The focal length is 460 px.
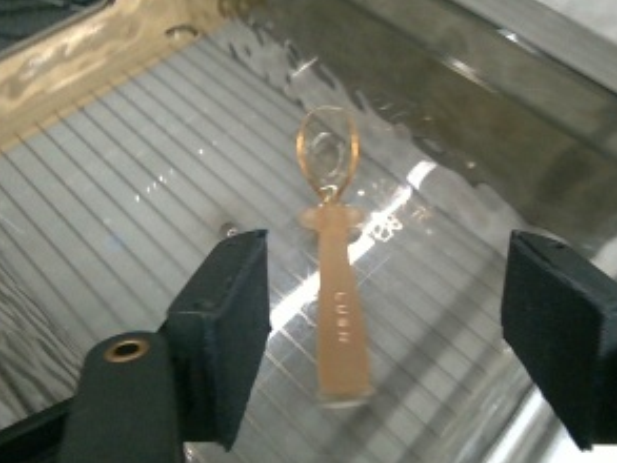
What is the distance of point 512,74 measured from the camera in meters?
0.155

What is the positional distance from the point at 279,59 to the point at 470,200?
0.419ft

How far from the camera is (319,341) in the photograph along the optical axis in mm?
167

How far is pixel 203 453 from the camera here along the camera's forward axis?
16.4cm

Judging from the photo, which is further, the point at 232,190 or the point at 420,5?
the point at 232,190

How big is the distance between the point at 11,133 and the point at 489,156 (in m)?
0.225

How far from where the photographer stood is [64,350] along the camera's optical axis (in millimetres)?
182

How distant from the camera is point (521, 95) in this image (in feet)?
0.513

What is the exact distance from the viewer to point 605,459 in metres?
0.155

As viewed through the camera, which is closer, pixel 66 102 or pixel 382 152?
pixel 382 152

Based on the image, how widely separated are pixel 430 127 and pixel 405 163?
22 mm

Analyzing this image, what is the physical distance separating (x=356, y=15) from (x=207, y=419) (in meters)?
0.158

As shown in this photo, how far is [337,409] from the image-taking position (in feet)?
0.552

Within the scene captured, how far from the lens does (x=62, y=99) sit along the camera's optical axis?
0.793 ft

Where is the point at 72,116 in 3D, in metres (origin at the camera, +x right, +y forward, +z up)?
(-0.118, 0.240, 0.058)

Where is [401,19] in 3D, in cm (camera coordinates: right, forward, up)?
(3.6, 17.4, 8.2)

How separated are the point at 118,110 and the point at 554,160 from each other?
0.206 m

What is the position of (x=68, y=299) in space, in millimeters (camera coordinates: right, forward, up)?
(-97, 193, -28)

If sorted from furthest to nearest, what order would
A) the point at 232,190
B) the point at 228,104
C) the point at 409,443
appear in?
the point at 228,104 > the point at 232,190 > the point at 409,443

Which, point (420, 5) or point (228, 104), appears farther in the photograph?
point (228, 104)

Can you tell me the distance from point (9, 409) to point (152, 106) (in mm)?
149

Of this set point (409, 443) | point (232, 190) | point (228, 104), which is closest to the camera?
point (409, 443)

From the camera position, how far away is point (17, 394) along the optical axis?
174 mm
